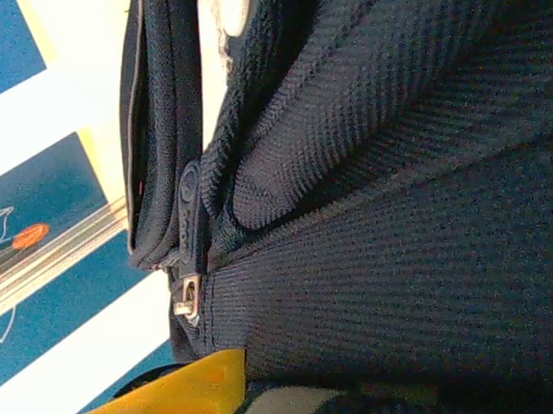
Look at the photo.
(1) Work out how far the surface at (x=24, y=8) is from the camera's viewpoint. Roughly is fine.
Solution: approximately 0.40 metres
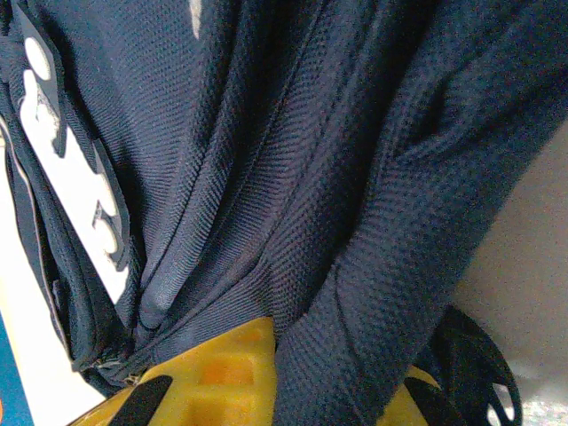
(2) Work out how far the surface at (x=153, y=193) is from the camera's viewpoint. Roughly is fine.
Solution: approximately 0.11 metres
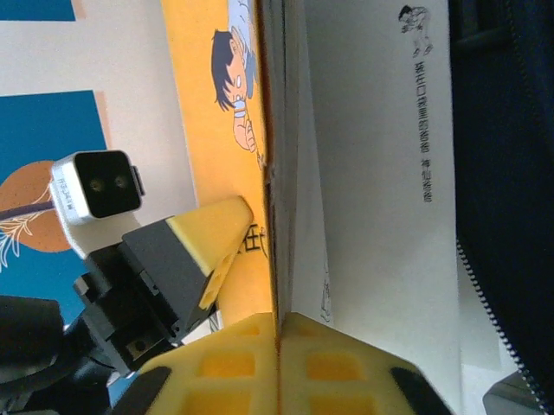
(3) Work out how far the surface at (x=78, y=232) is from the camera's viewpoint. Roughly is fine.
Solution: approximately 0.21 metres
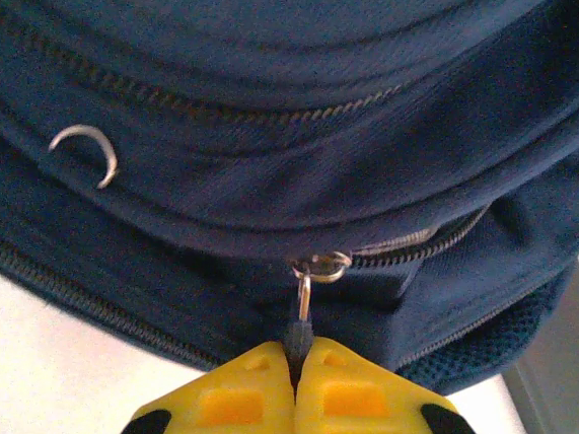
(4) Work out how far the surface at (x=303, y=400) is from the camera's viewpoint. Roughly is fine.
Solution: approximately 0.07 metres
